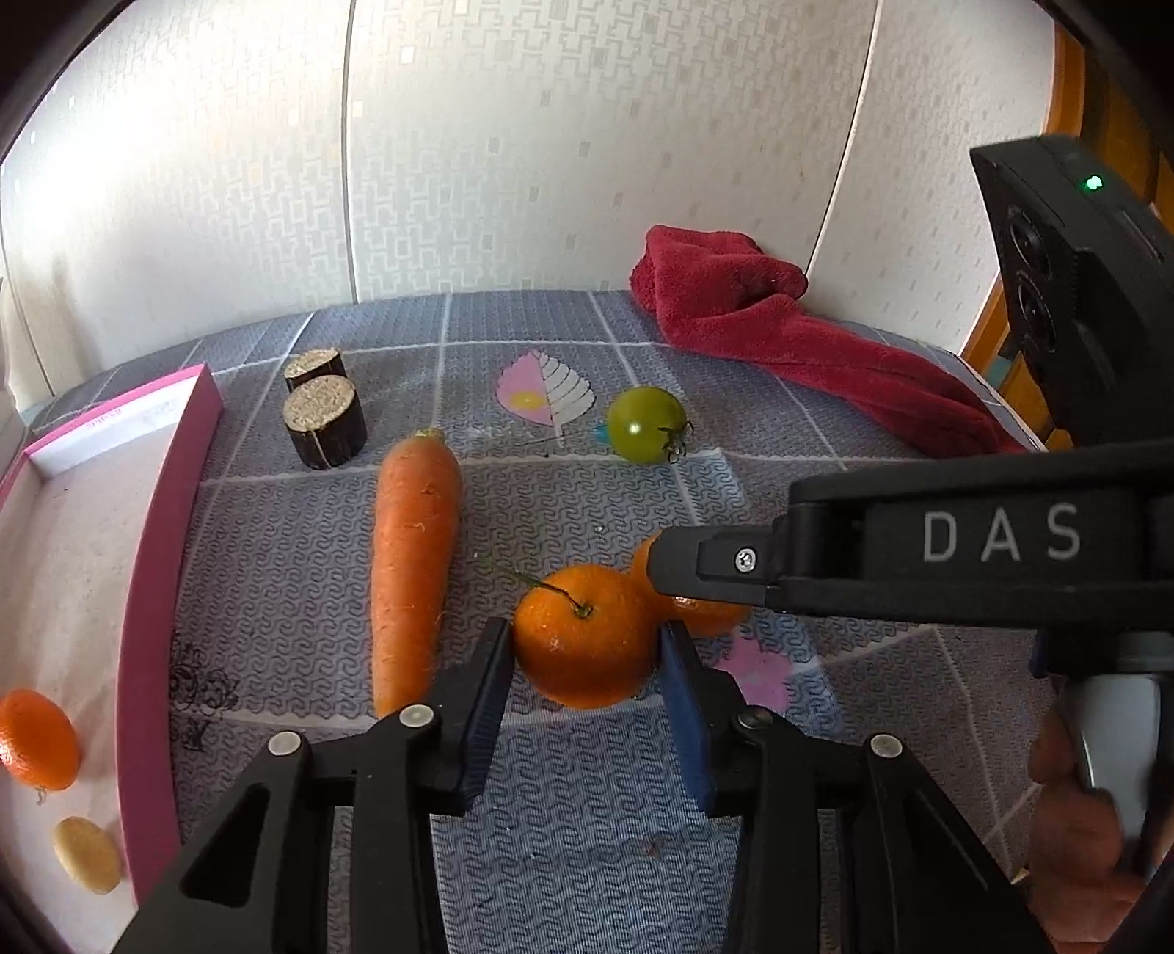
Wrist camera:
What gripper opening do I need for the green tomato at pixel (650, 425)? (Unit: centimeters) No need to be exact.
Approx. 3 cm.
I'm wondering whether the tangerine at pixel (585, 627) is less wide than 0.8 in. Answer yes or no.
No.
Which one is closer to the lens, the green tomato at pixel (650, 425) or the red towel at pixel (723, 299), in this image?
The green tomato.
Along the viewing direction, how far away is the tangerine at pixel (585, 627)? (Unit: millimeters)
Approx. 106 mm.
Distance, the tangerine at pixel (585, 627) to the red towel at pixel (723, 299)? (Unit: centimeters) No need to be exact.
Approx. 22 cm.
